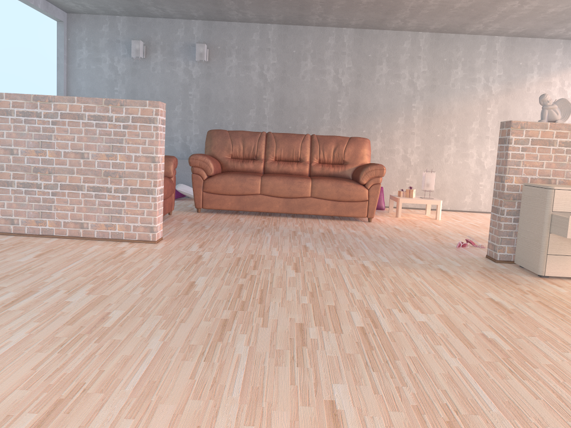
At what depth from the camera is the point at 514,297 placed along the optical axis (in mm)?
2982

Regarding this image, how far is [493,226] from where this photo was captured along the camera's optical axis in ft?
13.3

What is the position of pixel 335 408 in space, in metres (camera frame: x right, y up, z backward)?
(0.15, -0.58, -1.57)

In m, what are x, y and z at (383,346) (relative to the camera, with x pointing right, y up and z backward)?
(0.39, -0.53, -2.10)

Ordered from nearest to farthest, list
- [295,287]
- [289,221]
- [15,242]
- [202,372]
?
[202,372] → [295,287] → [15,242] → [289,221]

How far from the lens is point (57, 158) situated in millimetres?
3873

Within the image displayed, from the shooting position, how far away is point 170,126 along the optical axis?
293 inches

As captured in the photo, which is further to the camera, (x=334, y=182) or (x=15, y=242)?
(x=334, y=182)

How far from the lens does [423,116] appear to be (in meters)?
7.42

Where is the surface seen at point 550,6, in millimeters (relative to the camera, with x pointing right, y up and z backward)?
(2913, 2280, -5790)

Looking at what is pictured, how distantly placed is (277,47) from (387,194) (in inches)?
102

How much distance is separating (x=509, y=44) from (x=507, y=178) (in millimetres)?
4265

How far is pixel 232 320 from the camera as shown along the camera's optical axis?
2302mm

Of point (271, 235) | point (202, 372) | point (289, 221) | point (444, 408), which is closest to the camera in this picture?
point (444, 408)

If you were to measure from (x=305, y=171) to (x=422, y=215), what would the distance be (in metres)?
1.70

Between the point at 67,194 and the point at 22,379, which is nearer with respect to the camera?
the point at 22,379

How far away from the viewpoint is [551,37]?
7.20 meters

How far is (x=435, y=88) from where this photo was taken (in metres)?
7.37

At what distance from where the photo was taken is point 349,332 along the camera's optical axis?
2239mm

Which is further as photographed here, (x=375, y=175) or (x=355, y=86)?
(x=355, y=86)

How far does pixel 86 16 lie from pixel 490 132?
19.3 ft

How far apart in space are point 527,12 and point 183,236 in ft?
15.6

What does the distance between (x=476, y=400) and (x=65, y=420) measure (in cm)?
123
